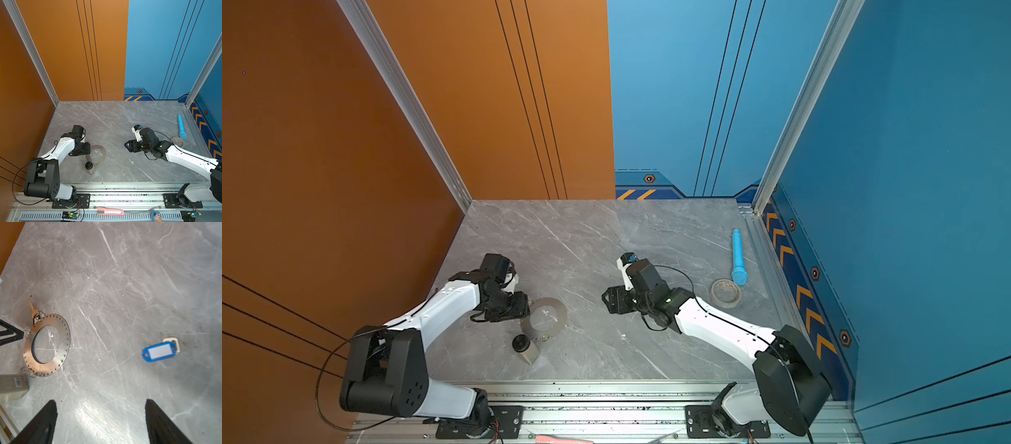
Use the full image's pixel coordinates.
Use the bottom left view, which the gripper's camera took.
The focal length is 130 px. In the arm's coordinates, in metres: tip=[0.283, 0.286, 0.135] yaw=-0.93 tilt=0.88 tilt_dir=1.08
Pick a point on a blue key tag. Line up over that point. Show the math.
Blue key tag: at (159, 351)
Going straight down, the gripper lands at: (134, 389)
Error right in the picture ≈ 0.041 m
Error up in the picture ≈ 0.052 m
Picture right, in the arm's axes = (cos(yaw), sin(yaw)) = (cos(-0.93), sin(-0.93)) = (0.598, -0.802)
Picture up, in the arm's axes = (-sin(yaw), cos(yaw)) = (0.802, 0.598)
Move = error right * picture right + error up * picture up = 0.041 * (0.598, -0.802) + 0.052 * (0.802, 0.598) = (0.066, -0.002) m
New position = tip + move = (0.283, 0.286) + (0.066, -0.002) = (0.349, 0.284) m
Distance to move = sqrt(0.066^2 + (-0.002)^2) = 0.066 m
Lined up already (within 0.02 m)? 0.066 >= 0.02, so no
